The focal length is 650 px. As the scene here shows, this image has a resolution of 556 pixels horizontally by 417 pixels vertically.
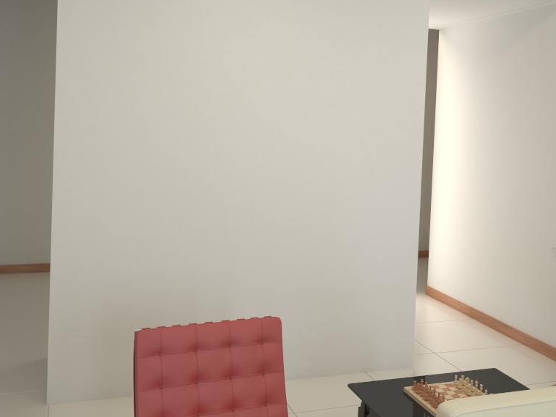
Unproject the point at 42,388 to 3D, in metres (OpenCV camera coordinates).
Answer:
(-1.49, 1.13, 4.32)

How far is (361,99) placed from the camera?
4423 mm

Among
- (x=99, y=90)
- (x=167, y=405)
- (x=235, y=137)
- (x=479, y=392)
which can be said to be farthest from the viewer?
(x=235, y=137)

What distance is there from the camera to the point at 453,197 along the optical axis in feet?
20.8

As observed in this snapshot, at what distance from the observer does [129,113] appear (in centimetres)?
397

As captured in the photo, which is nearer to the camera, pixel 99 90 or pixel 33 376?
pixel 99 90

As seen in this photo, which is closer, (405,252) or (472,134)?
(405,252)

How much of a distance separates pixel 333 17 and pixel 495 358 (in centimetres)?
287

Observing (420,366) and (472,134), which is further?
(472,134)

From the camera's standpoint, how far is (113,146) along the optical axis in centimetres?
398

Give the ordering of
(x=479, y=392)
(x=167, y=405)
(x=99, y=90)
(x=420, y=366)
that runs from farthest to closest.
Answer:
(x=420, y=366), (x=99, y=90), (x=479, y=392), (x=167, y=405)

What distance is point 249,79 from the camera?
164 inches

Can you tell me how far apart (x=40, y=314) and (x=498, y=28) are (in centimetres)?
473

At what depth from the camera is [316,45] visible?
4273mm

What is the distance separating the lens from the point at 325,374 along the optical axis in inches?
182

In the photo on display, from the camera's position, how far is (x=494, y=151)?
5.69 meters

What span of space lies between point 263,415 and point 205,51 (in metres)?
2.20

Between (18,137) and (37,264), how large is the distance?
54.8 inches

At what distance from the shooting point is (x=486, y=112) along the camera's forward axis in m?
5.78

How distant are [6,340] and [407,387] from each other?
3261 mm

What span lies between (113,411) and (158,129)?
5.58 feet

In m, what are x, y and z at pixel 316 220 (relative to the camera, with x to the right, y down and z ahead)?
(0.26, 0.08, 4.45)

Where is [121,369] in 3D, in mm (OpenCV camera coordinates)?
(-969, 995, 4194)
